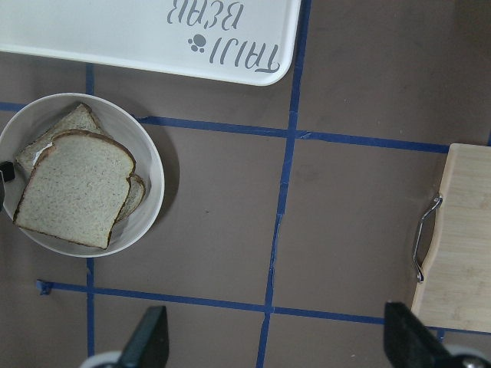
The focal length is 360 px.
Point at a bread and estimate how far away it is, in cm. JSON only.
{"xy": [77, 188], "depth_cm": 40.1}
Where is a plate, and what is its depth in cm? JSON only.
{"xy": [38, 116], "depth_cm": 40.8}
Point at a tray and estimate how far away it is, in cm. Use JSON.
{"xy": [222, 40], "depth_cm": 40.3}
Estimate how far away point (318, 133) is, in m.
0.426
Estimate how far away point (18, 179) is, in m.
0.418
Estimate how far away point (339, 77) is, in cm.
41.0
